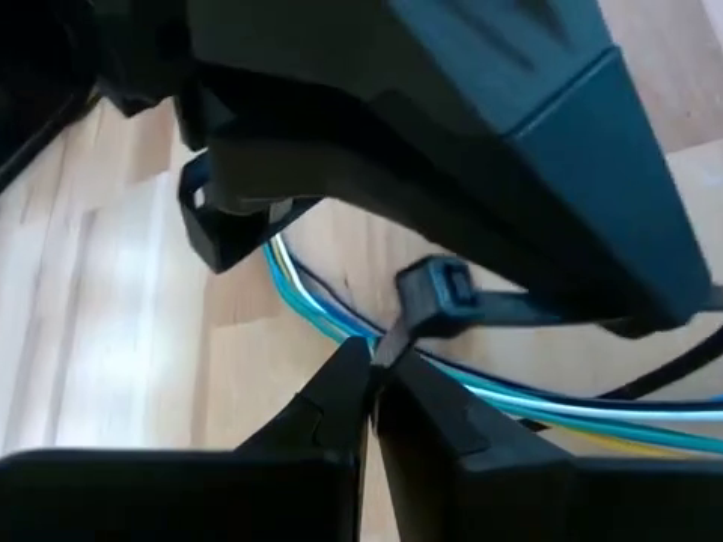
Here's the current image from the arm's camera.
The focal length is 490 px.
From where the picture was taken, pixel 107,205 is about 32.0 cm away.
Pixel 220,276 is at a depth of 24.7 cm.
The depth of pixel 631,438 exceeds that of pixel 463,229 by 6.2 cm.
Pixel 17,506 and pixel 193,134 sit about 8.8 cm from each other.
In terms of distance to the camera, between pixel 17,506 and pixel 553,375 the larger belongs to pixel 553,375.
